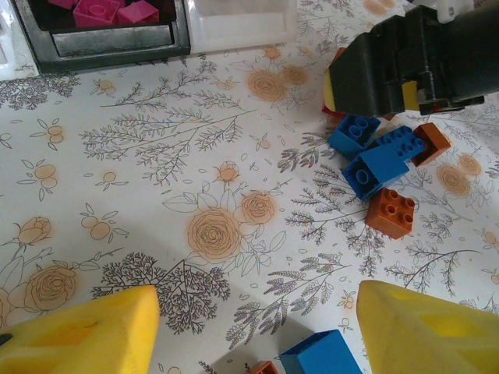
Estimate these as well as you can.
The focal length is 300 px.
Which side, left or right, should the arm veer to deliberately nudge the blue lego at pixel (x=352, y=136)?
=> right
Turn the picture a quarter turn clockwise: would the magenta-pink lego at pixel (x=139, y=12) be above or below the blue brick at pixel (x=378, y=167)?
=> above
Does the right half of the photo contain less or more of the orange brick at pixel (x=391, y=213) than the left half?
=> more
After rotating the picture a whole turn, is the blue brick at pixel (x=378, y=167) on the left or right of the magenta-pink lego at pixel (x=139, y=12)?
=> right
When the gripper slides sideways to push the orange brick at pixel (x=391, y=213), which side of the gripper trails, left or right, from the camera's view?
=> left
